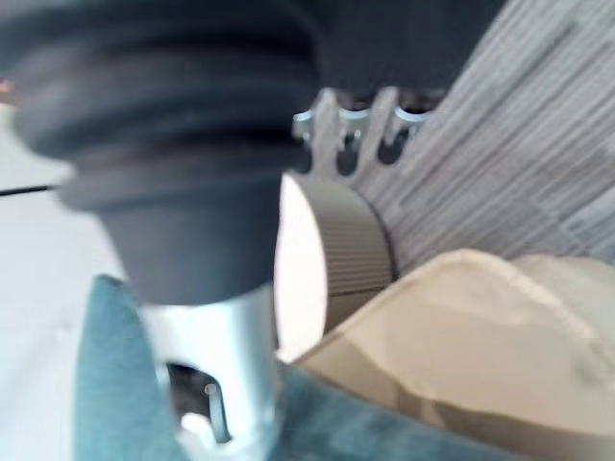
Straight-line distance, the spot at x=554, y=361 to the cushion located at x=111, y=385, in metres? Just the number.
0.222

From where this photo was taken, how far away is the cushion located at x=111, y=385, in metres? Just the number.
0.154

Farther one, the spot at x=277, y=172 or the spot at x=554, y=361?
spot at x=554, y=361

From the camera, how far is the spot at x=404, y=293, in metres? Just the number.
0.186

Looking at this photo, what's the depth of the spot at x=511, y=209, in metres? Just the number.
0.562

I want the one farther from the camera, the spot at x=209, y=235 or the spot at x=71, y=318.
spot at x=71, y=318

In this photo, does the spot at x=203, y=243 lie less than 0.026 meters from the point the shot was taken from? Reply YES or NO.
NO

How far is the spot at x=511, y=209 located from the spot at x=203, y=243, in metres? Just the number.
0.667

